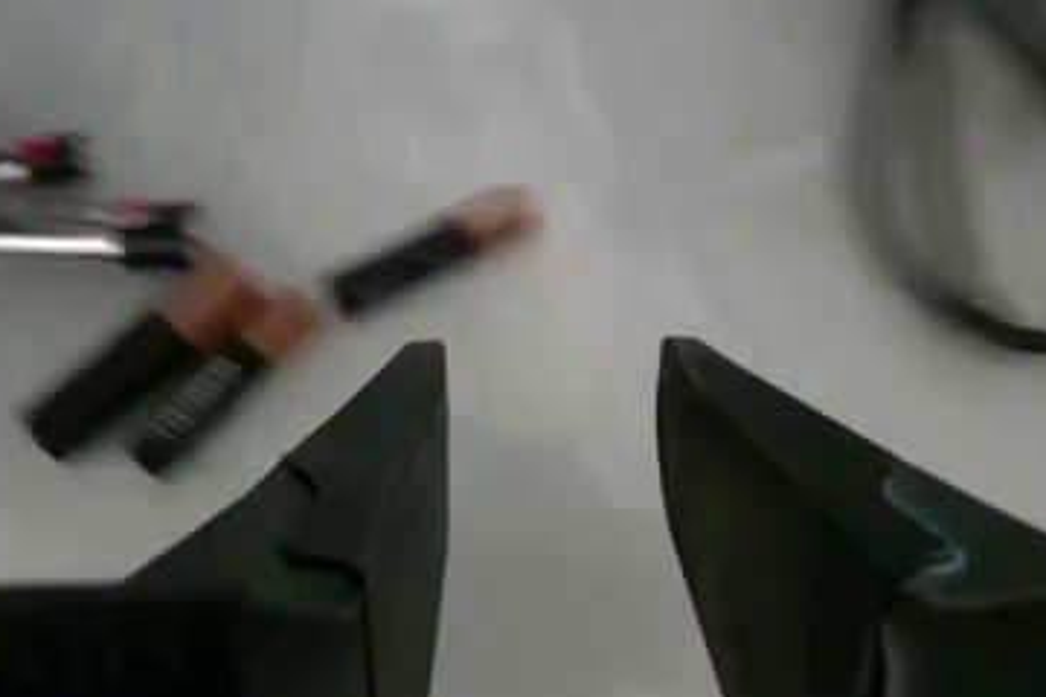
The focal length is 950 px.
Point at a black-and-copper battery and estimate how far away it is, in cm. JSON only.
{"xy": [199, 399], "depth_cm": 17.2}
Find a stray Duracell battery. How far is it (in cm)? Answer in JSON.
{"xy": [495, 216], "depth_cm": 18.5}
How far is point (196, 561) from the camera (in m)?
0.061
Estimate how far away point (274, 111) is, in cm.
19.5
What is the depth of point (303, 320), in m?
0.175
